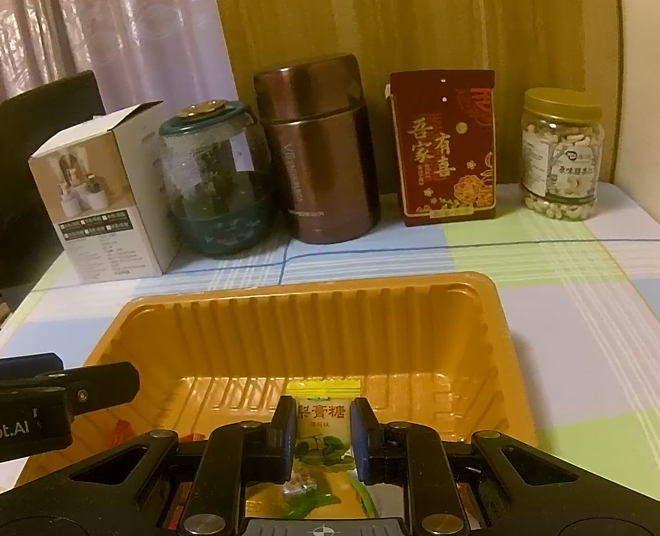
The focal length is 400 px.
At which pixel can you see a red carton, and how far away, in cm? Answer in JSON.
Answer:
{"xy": [446, 149], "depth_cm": 39.0}

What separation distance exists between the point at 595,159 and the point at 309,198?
0.323m

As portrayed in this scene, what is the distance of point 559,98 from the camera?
1.211 ft

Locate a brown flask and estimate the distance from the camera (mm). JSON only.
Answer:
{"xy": [319, 152], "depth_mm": 396}

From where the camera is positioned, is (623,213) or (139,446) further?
(623,213)

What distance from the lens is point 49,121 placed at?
598mm

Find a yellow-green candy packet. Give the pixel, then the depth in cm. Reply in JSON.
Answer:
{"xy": [322, 434], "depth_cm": 12.5}

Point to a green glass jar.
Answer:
(213, 185)

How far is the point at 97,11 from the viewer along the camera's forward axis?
1052mm

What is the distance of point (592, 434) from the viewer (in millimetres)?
201

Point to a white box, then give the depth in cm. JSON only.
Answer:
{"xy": [107, 195], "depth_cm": 38.5}

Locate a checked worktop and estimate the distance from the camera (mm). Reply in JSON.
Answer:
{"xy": [622, 325], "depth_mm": 269}

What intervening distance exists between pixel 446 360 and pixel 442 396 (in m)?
0.025

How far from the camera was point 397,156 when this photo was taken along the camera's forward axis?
0.400 m

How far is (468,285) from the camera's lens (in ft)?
0.789

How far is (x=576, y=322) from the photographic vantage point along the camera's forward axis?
284 millimetres

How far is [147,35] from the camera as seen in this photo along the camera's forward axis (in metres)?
1.108

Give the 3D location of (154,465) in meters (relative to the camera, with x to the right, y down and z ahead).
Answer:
(-0.035, 0.039, 0.069)

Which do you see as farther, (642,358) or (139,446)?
(642,358)

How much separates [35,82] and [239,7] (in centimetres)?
133.2

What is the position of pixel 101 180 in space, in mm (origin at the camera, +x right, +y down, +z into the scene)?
(-241, -98, 376)

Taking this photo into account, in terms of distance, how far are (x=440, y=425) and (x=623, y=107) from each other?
505 millimetres

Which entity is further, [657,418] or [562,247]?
[562,247]
